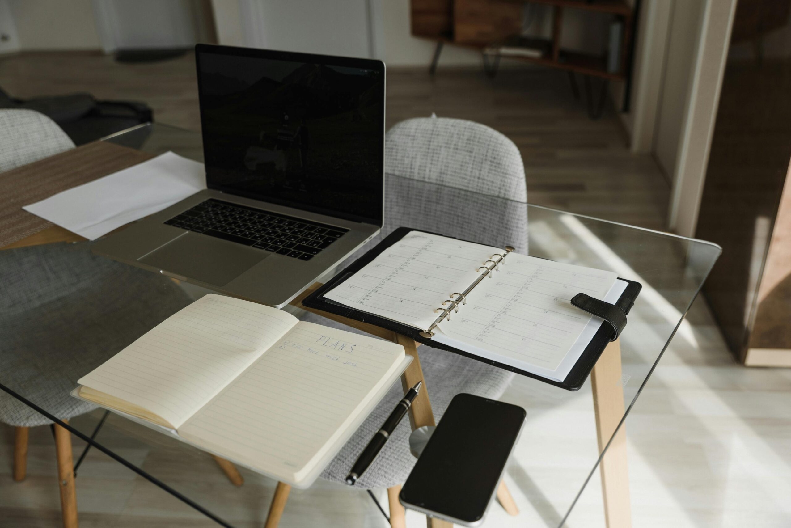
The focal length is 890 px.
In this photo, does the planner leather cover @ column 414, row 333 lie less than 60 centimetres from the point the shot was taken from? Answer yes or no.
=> no
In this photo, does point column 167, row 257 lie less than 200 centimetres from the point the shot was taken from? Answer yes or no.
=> yes
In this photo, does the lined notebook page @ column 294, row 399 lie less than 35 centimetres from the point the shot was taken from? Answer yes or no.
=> no
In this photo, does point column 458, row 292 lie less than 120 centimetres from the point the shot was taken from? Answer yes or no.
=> yes
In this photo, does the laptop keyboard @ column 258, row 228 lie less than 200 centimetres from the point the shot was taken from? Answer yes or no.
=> yes
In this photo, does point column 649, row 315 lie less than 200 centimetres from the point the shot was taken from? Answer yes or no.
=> yes
